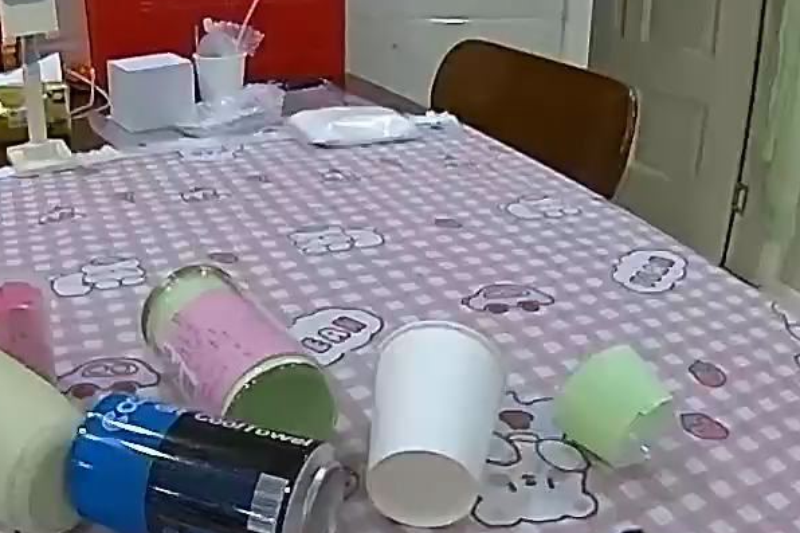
<question>Keeping the small green cup at column 612, row 402 visible while masking the jar, from which side of the image should a card slide in: right or left?
A: left B: right</question>
<answer>A: left</answer>
<question>Turn this picture upside down. Is the small green cup at column 612, row 402 then on the right or left of the white cup at column 434, row 423?
A: right B: left</question>
<answer>B: left</answer>
<question>If paper is unrolled rightward across the image from beyond both, which of the jar or the white cup at column 434, row 423 vanishes under it first?
A: the jar B: the white cup</question>
<answer>A: the jar</answer>
<question>To crop the small green cup at column 612, row 402 out of the photo while keeping the pink cup at column 2, row 321, which edge should you trim from: top or bottom?
A: bottom B: top</question>
<answer>A: bottom</answer>
